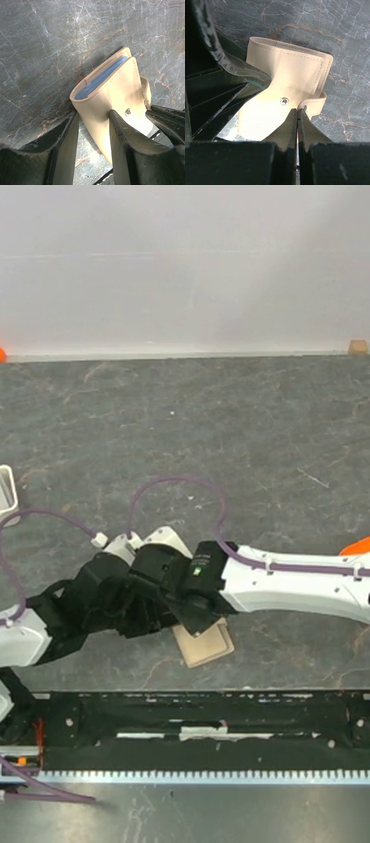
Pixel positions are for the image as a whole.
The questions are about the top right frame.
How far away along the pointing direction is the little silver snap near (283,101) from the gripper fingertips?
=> 15 millimeters
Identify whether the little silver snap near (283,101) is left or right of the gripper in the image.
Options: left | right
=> left
